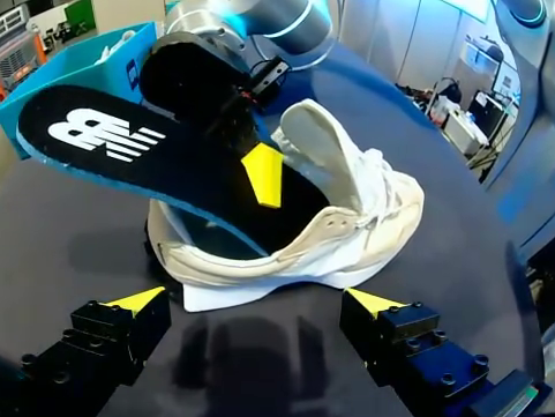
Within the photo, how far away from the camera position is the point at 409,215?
224 mm

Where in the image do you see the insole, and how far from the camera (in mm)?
(121, 142), 93 mm

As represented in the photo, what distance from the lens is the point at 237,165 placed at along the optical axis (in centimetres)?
15.3

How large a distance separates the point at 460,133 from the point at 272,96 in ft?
7.857

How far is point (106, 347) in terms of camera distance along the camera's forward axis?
4.8cm

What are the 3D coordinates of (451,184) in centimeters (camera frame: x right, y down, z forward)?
(30.7, -3.9, 34.7)

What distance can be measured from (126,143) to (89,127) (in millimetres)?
21

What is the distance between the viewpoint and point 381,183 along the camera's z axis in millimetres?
203

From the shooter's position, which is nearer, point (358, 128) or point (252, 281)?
point (252, 281)

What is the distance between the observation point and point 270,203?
154 millimetres

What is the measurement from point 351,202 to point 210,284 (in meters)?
0.123

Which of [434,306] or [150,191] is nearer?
[150,191]

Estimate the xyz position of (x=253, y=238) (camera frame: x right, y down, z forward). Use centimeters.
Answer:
(-1.4, 1.7, 13.8)

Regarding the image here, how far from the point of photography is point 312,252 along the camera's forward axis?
168 mm

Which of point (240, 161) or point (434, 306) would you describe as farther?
point (434, 306)

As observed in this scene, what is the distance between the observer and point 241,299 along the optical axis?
0.208 m

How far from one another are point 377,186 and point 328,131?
74 millimetres

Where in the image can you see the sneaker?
(351, 207)

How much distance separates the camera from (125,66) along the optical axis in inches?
12.49
